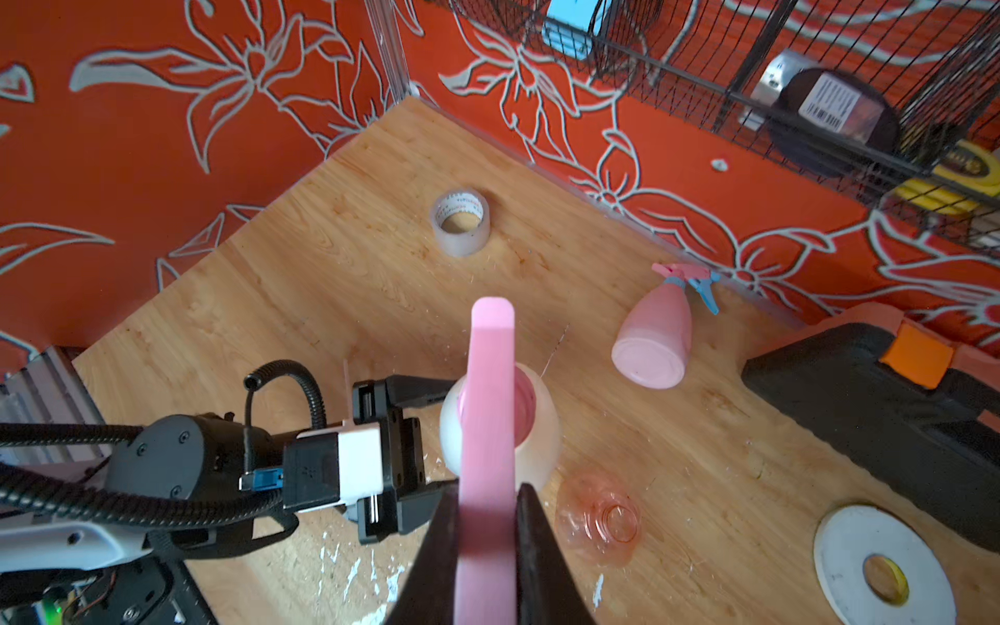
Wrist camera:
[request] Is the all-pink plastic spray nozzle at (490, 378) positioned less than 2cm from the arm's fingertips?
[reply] No.
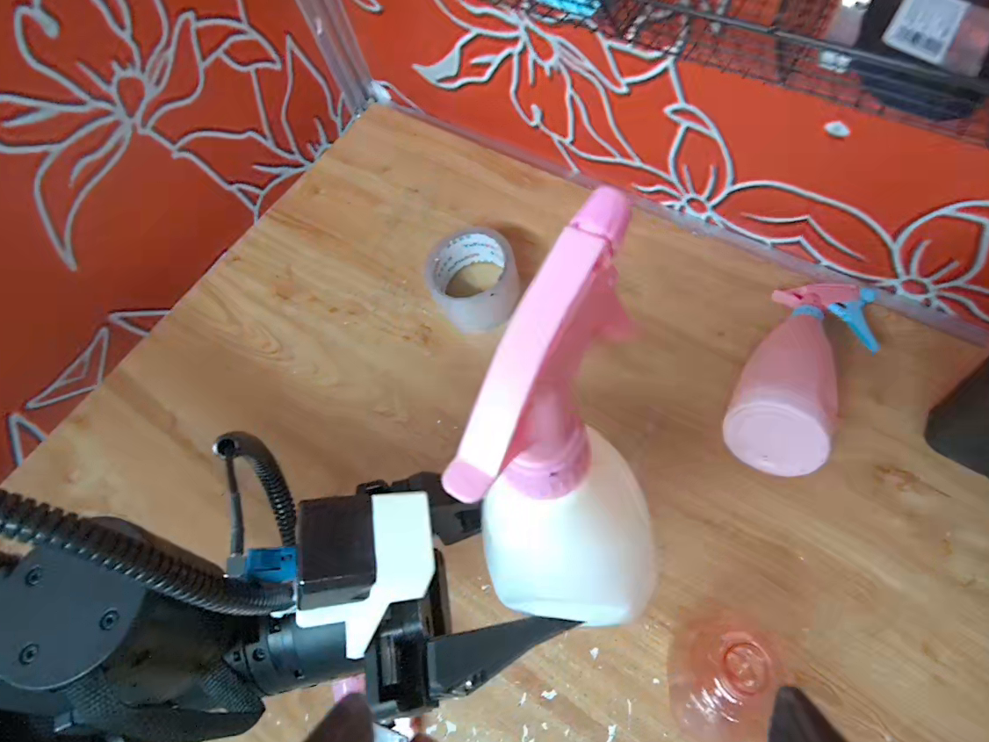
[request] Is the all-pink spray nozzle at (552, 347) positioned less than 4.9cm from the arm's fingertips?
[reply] No.
